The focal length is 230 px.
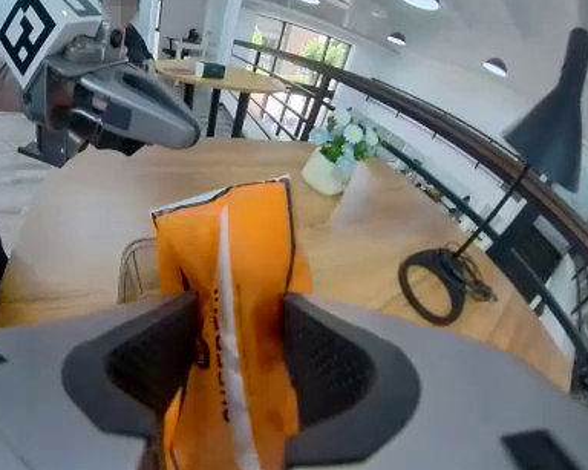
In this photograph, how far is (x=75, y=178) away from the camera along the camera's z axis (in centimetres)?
29.6

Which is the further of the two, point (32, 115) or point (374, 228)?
point (374, 228)

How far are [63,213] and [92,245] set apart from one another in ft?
0.30

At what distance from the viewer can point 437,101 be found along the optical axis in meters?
4.92

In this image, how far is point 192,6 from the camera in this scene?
319.3cm

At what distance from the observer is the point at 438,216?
0.67 metres

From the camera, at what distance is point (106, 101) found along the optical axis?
0.374 feet

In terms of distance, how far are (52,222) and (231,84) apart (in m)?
1.20

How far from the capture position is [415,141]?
6.04 metres

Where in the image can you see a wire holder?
(138, 271)

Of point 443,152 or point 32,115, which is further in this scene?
point 443,152

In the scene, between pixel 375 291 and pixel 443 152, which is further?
pixel 443 152

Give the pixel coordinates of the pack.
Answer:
(242, 250)

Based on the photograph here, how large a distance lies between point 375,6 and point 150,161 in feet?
21.92

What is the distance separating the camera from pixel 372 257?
0.45 m

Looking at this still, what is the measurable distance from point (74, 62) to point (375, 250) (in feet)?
1.69

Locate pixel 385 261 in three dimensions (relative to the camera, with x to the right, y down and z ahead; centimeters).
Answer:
(17.2, 5.2, 45.1)

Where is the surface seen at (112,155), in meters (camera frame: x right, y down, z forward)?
(-0.378, -0.154, 0.370)

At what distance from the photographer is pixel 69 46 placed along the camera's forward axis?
80 mm
